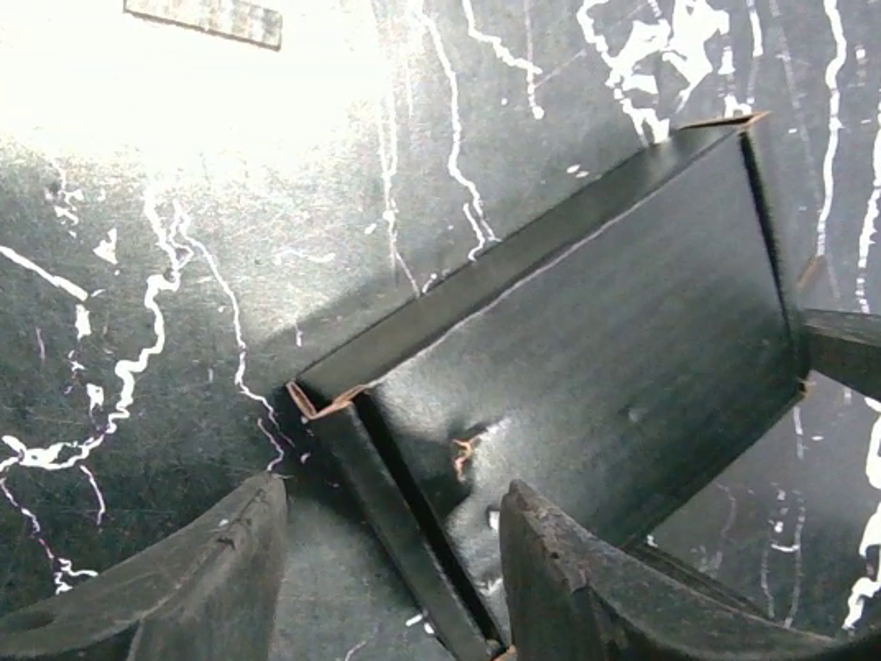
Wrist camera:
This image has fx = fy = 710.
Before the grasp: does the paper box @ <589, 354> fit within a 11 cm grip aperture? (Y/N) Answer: Y
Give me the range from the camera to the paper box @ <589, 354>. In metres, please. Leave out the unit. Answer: 0.164
